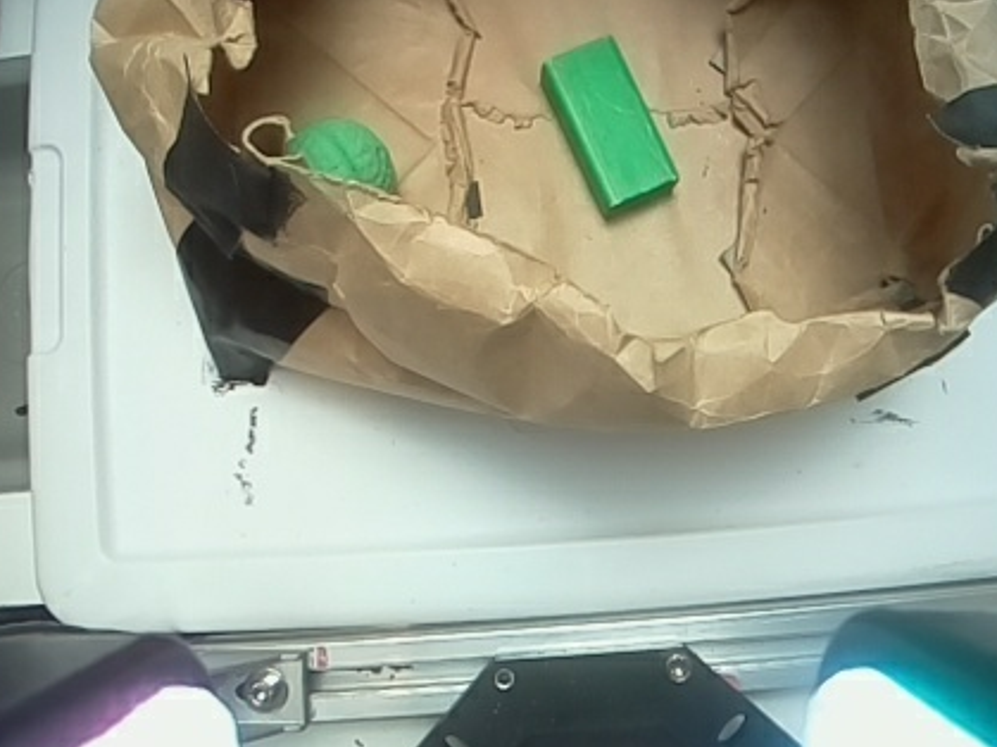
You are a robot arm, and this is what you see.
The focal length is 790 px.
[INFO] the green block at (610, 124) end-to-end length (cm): 7
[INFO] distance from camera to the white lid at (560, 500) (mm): 290
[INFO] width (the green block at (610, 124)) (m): 0.03
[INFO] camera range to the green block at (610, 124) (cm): 29
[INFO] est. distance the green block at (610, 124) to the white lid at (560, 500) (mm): 139
